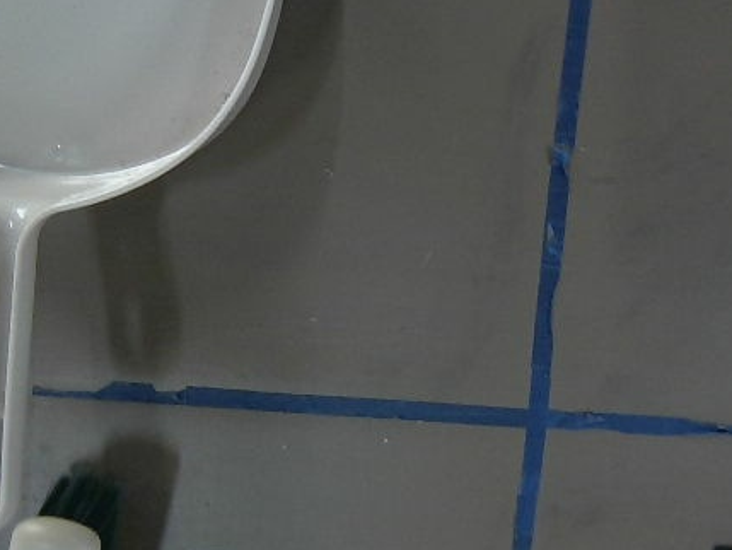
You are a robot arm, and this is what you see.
Point <294, 501> sits seventeen inches from the camera.
distance from point <314, 239> to point <403, 513> is roughly six inches
Between point <652, 313> and point <446, 123>, the distance is six inches.
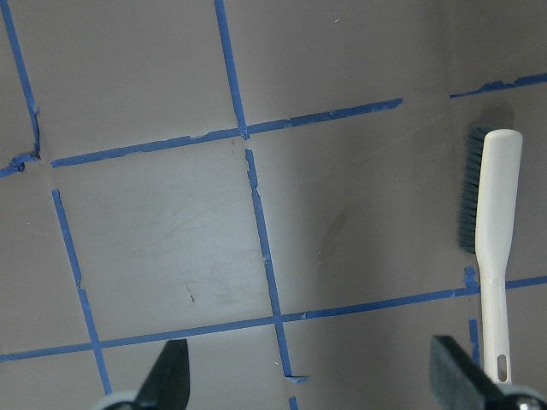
Point <132, 392> sits twenty-one inches from the camera.
distance from point <132, 392> to point <443, 146> is roughly twenty inches
Between point <55, 295> and point <40, 196>, the distance is five inches.
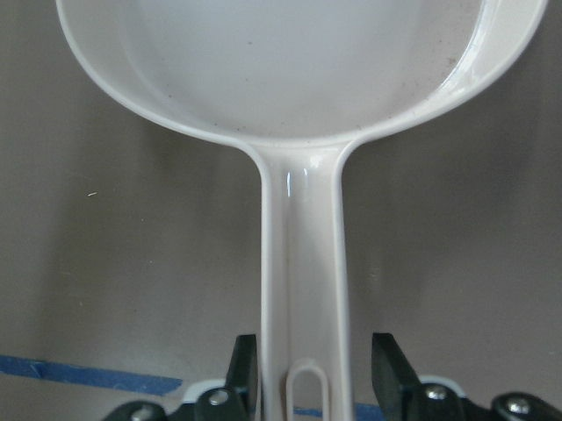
Point <408, 327> sits eight inches from the camera.
distance from point <403, 152> to point <25, 314> is roughly nine inches
Between point <53, 398> and point <212, 260>, the distance is five inches.
